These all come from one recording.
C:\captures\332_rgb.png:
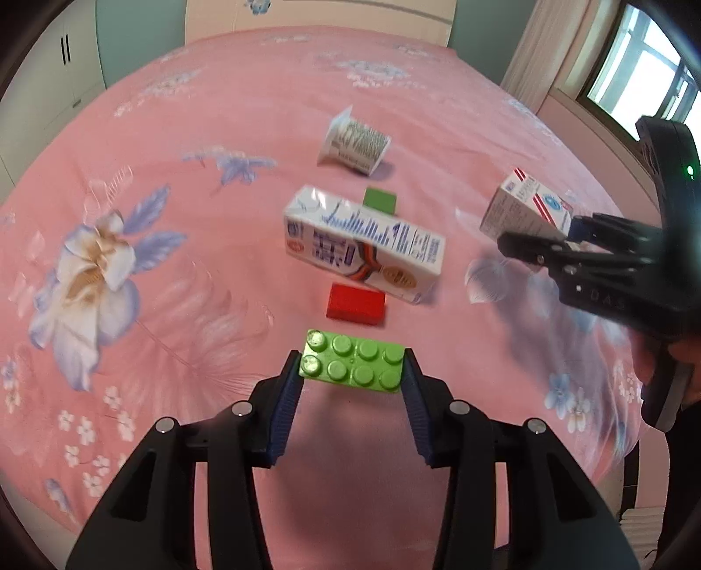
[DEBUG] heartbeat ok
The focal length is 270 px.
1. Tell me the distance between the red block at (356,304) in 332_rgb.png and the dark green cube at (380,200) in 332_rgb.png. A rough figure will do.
11cm
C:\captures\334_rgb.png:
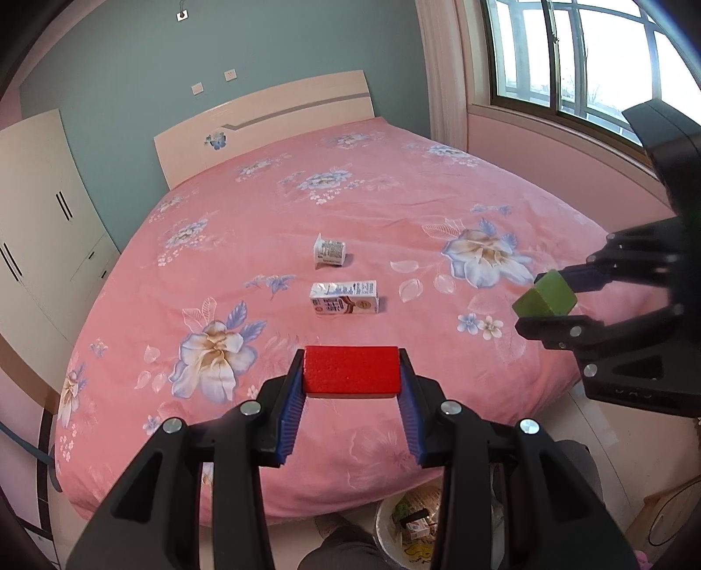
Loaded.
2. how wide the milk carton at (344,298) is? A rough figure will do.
6cm
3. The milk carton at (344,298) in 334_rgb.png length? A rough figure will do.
12cm
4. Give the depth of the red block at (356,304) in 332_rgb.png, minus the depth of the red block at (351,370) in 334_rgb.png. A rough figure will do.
8cm
